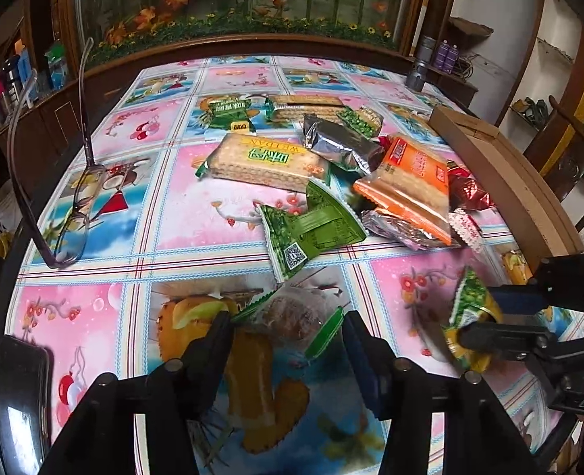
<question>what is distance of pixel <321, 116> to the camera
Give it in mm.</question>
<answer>Approximately 267 millimeters</answer>
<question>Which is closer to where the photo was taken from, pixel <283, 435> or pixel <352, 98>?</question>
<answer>Pixel <283, 435></answer>
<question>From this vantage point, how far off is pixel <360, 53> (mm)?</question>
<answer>Approximately 1036 millimeters</answer>
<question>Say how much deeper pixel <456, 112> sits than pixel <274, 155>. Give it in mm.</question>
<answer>Approximately 120 millimeters</answer>
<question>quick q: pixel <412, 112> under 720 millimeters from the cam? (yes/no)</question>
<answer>Yes</answer>
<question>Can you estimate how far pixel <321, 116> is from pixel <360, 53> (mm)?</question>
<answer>Approximately 1201 millimeters</answer>
